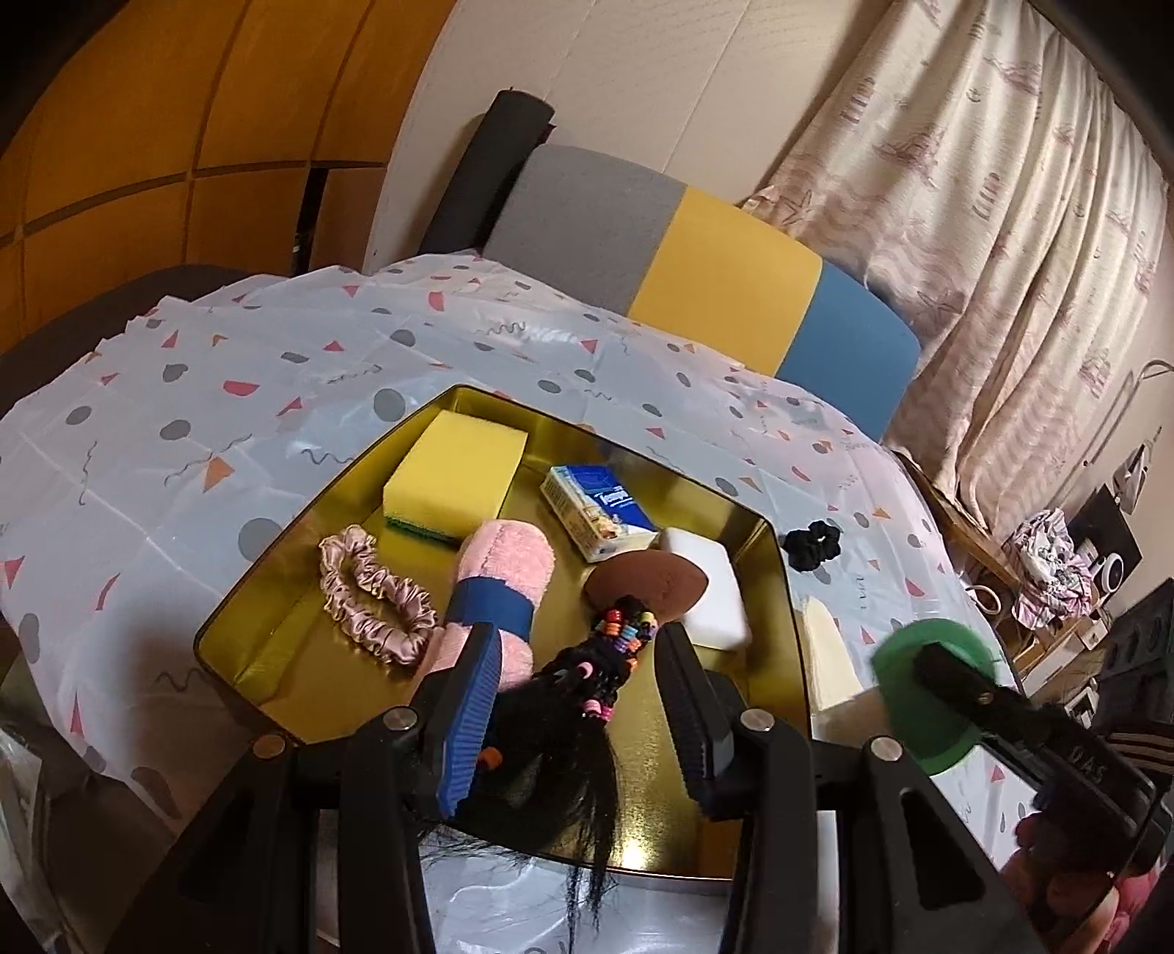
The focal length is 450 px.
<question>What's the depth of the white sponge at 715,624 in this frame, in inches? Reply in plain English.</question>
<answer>The white sponge at 715,624 has a depth from the camera of 10.8 in.</answer>
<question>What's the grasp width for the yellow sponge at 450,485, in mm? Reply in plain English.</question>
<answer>From the image, the width of the yellow sponge at 450,485 is estimated at 70 mm.</answer>
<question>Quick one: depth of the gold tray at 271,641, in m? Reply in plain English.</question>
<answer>Measured from the camera, the gold tray at 271,641 is 0.179 m away.</answer>
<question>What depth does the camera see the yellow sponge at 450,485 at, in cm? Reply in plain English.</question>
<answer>The camera is separated from the yellow sponge at 450,485 by 26.9 cm.</answer>
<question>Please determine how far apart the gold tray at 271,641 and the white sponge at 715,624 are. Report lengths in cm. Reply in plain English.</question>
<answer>The distance of the gold tray at 271,641 from the white sponge at 715,624 is about 25.9 cm.</answer>
